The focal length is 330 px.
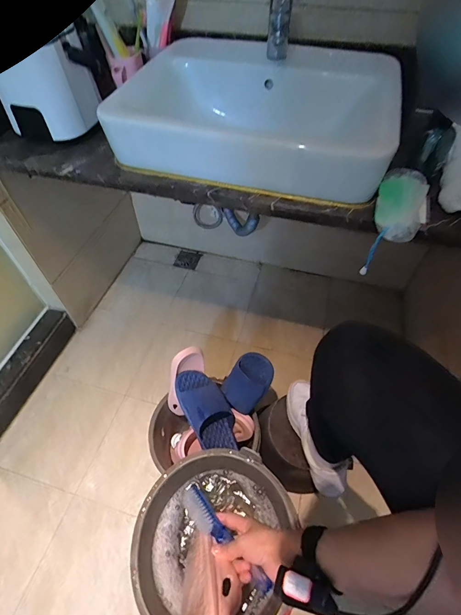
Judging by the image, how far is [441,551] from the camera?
31.9cm

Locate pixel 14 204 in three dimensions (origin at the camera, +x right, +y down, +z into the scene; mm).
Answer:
(-548, -262, 836)

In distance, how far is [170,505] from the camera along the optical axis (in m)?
0.630

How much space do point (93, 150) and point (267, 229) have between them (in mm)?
722

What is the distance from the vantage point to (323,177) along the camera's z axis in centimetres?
65.5

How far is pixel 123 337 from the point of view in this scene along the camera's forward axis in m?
1.171

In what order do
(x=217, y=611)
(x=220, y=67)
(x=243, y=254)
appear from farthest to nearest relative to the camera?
(x=243, y=254) → (x=220, y=67) → (x=217, y=611)

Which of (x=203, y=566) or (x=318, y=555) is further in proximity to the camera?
(x=203, y=566)

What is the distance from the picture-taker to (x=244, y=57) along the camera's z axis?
2.847 feet

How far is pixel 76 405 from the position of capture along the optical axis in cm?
105.2

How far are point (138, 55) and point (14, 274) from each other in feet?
2.337

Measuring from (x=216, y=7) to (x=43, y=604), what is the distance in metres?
1.474

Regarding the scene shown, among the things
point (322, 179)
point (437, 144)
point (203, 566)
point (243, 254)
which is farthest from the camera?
point (243, 254)

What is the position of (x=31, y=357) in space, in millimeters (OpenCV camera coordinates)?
(-631, 158, 1047)

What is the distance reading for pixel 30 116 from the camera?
2.210 feet

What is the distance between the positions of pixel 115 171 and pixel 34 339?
27.78 inches

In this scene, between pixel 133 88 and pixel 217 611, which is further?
pixel 133 88

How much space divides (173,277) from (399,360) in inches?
42.78

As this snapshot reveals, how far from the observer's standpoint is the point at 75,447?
97.3cm

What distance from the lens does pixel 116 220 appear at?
1297 mm

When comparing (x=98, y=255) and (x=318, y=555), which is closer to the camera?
(x=318, y=555)

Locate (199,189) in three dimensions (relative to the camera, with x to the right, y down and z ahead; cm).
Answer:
(-5.8, -22.5, 62.6)

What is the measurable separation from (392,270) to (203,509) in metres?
0.727
